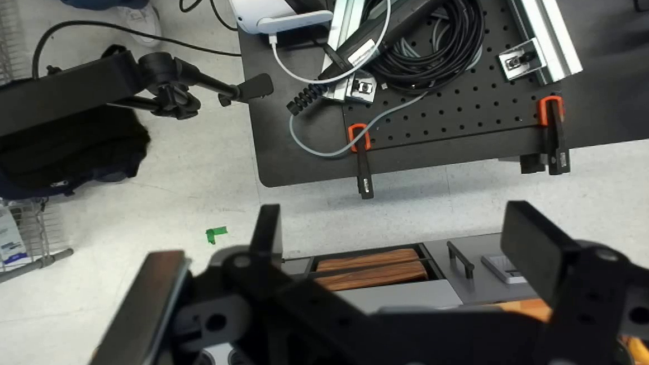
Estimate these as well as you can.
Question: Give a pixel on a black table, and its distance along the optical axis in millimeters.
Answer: (409,157), 600 millimetres

